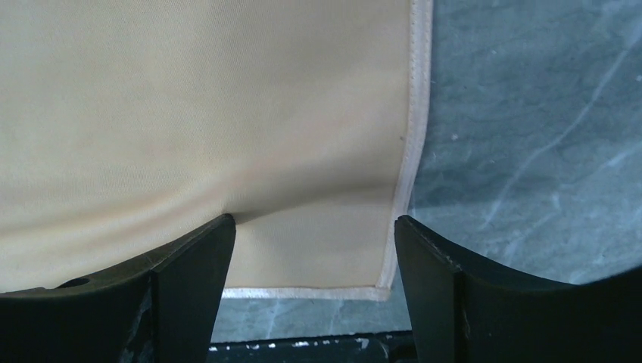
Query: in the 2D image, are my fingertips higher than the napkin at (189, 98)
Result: No
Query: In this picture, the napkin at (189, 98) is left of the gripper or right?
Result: Left
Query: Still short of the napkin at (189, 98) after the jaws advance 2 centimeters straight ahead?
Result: Yes
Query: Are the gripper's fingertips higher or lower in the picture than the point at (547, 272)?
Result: Higher
